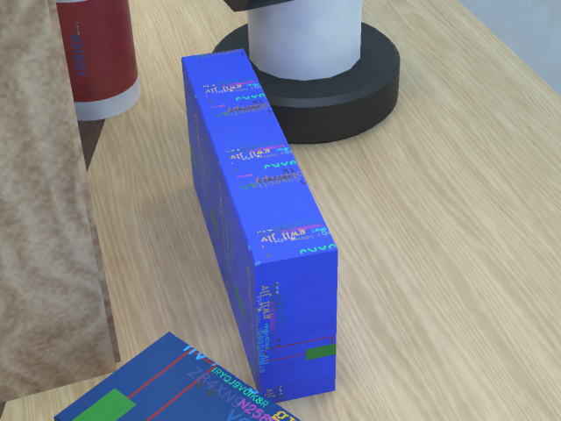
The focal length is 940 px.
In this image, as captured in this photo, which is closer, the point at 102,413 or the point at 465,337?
the point at 102,413

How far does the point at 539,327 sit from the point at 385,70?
219 mm

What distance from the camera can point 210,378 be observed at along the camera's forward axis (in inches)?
16.52

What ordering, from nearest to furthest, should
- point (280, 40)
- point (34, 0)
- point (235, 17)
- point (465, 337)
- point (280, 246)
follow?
point (34, 0) → point (280, 246) → point (465, 337) → point (280, 40) → point (235, 17)

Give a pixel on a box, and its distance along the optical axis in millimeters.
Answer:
(262, 228), 408 millimeters

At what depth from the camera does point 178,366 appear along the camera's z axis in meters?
0.426

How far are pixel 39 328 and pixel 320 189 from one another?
0.213 m

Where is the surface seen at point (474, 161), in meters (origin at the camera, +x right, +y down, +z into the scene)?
(0.124, -0.031, 0.601)

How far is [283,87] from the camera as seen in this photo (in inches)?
24.08

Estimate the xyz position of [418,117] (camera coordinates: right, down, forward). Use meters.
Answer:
(0.095, -0.063, 0.644)

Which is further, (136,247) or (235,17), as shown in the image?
(235,17)

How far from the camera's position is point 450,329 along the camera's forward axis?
1.584 feet

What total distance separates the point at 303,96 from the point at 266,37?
0.047 metres

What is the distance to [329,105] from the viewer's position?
0.600m

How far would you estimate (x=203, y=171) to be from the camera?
51.8 cm

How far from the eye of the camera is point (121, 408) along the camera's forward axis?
407 mm

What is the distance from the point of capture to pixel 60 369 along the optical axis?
1.480 feet

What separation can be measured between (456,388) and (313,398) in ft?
0.226
